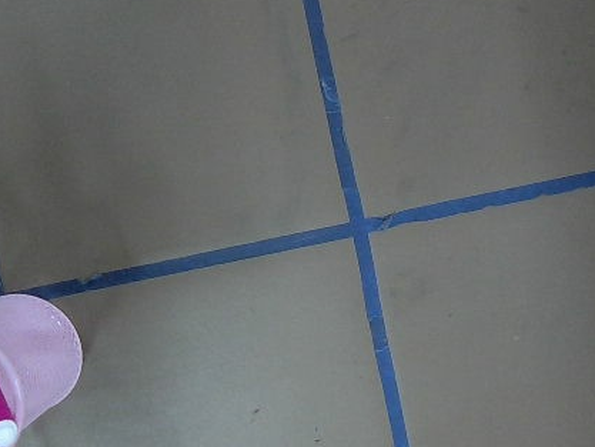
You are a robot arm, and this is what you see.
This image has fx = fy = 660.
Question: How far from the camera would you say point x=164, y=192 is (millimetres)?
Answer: ~447 millimetres

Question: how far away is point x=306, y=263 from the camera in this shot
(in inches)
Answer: ~17.5 inches

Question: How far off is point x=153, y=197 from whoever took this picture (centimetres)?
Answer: ~44.7 centimetres

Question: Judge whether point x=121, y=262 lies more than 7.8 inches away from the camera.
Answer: yes

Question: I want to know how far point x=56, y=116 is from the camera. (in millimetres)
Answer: ~447 millimetres

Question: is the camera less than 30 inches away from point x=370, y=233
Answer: yes

